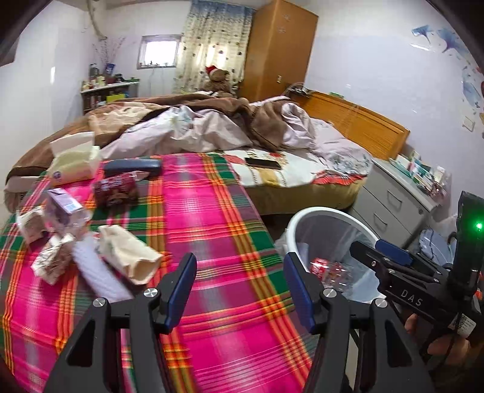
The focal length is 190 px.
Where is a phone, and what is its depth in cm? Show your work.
Location: (271, 164)
Edge pixels: (245, 161), (280, 165)
Span in pixels = √((280 - 245)² + (165 - 161)²) = 35 px
True span ≈ 15.4 cm
Depth = focal length · true span / span in pixels = 190 · 15.4 / 35 = 83.6 cm
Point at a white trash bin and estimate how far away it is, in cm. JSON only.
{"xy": [316, 232], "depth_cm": 39.6}
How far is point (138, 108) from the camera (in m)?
1.044
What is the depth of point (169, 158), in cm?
43.5
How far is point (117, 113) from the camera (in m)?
0.948
